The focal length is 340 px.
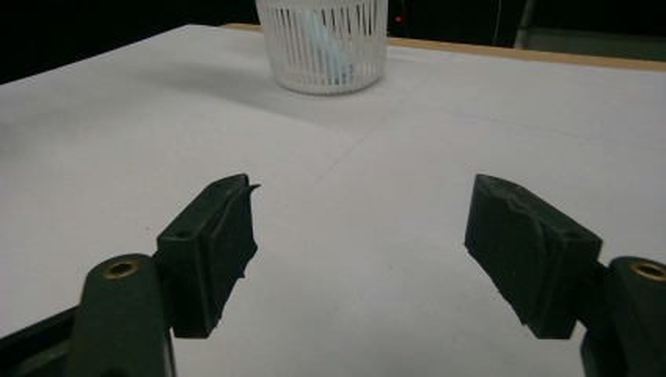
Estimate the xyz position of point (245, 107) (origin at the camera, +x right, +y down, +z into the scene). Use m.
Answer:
(-0.085, -0.079, 0.335)

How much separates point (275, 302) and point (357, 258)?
0.155ft

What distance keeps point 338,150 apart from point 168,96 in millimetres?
230

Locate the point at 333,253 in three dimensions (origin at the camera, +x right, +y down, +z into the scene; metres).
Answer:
(0.001, 0.035, 0.184)

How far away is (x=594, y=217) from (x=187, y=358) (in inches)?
8.67

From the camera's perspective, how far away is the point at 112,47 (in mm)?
696

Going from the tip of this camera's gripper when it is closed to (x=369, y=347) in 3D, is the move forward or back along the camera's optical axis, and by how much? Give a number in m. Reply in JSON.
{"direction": "forward", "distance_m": 0.031}

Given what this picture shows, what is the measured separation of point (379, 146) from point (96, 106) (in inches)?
12.66

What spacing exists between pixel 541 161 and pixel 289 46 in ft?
0.763

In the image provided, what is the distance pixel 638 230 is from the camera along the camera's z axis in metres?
0.180

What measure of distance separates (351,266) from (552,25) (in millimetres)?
1636

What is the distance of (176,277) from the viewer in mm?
69

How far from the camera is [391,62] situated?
399 millimetres

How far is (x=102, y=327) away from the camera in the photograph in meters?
0.052

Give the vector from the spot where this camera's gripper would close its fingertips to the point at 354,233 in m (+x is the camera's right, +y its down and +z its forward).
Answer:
(0.003, 0.019, 0.082)

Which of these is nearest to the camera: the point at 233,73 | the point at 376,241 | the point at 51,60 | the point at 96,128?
the point at 376,241

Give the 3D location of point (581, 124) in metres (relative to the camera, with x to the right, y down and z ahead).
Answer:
(0.192, -0.049, 0.261)

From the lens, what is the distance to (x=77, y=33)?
2.106 feet

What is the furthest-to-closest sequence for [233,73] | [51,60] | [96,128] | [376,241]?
[51,60], [233,73], [96,128], [376,241]

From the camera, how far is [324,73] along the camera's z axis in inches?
12.57

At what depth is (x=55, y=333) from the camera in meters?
0.061

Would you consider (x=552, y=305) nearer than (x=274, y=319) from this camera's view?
Yes

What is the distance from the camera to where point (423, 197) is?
0.213 meters

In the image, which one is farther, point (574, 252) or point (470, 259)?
point (470, 259)

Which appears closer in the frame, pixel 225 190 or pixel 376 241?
pixel 225 190

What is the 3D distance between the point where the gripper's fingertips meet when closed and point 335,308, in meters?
0.068

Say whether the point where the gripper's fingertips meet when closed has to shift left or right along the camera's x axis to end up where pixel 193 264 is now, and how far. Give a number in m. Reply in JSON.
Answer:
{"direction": "left", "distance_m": 0.037}
